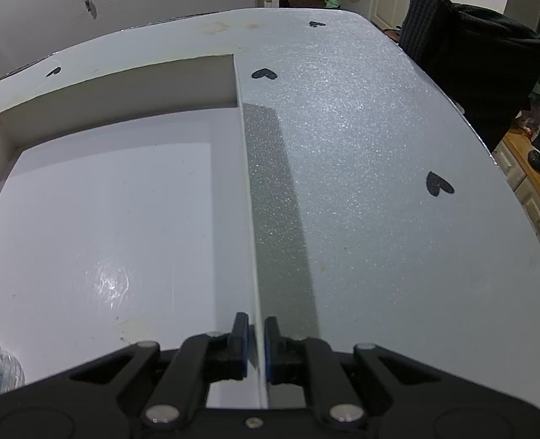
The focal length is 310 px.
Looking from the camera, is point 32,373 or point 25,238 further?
point 25,238

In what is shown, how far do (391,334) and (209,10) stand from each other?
1.145 meters

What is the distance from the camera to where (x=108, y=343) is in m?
0.155

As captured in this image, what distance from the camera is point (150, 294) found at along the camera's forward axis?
0.571ft

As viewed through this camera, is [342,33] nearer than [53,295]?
No

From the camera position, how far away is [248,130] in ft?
0.849

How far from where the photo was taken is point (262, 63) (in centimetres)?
33.0

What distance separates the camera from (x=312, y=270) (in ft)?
0.610

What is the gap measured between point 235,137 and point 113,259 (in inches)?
5.34

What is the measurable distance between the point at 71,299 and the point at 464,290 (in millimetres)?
260

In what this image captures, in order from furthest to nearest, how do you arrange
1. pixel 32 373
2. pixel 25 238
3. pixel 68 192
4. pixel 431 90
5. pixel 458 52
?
pixel 458 52, pixel 431 90, pixel 68 192, pixel 25 238, pixel 32 373

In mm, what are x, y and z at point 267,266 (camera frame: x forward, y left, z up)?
(187, 2, -28)

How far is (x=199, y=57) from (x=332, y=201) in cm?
16.8

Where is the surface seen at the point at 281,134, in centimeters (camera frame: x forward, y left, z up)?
(25.6, -1.0, 7.1)

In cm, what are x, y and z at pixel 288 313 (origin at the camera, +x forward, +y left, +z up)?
(17.0, -1.0, -5.2)

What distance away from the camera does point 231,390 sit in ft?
0.460

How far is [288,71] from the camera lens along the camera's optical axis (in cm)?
32.0

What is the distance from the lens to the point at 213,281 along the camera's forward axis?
0.180 metres

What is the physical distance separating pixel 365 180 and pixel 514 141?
138.3cm

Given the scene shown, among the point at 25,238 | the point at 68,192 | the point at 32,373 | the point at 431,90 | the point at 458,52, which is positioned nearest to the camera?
the point at 32,373

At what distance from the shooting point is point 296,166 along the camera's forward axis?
235 millimetres

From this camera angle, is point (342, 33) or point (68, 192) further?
point (342, 33)

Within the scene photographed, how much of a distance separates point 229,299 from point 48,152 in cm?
24.4
